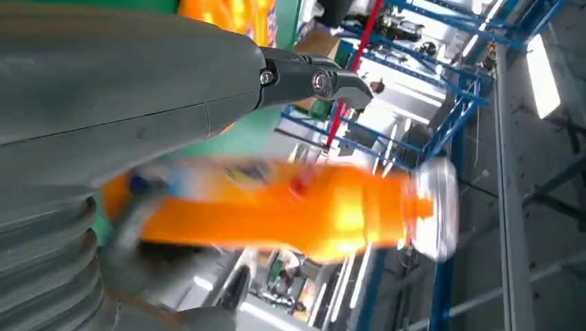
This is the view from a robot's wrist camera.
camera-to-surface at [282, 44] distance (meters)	0.910
